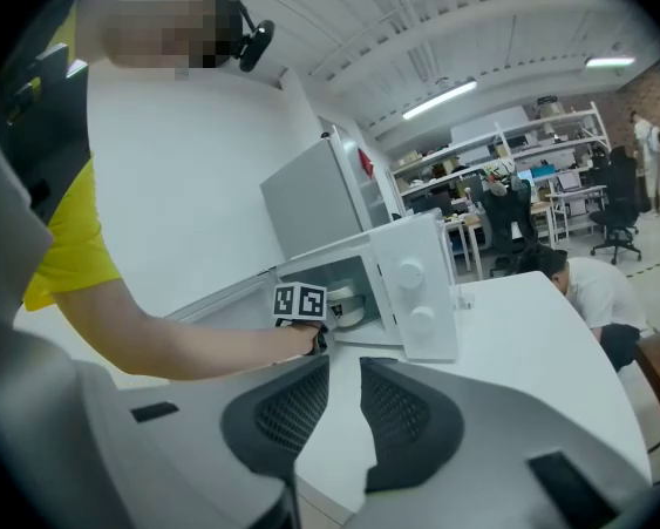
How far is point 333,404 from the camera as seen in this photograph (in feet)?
0.838

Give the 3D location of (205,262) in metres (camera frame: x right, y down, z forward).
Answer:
(-0.608, -0.014, 0.780)

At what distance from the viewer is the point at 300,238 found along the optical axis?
90.2 cm

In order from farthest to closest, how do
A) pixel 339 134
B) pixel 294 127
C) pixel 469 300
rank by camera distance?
pixel 294 127, pixel 339 134, pixel 469 300

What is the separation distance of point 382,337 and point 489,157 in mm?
4584

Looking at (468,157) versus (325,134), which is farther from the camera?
(468,157)

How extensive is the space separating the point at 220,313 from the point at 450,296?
1.505ft

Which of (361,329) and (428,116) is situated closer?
(361,329)

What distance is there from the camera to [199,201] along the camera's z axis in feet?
2.602

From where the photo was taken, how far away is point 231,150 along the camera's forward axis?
0.952m

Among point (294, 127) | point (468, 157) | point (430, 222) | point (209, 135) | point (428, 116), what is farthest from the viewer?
point (468, 157)

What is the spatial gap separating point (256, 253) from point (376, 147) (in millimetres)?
3114

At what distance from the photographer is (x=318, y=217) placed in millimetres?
817

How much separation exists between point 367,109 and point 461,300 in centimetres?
317.2

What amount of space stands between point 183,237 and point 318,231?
2.147 ft

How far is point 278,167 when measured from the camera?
1.205 m

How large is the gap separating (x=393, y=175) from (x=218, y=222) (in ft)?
9.273

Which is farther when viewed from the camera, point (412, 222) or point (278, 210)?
point (278, 210)

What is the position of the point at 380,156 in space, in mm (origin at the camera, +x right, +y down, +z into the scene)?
(883, -1966, 2849)

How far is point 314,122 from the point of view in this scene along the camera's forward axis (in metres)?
1.272

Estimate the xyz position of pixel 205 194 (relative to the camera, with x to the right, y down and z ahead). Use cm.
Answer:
(-66.8, -37.5, 82.0)

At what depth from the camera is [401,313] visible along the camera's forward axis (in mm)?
264

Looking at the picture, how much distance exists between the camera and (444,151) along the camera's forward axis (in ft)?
6.927
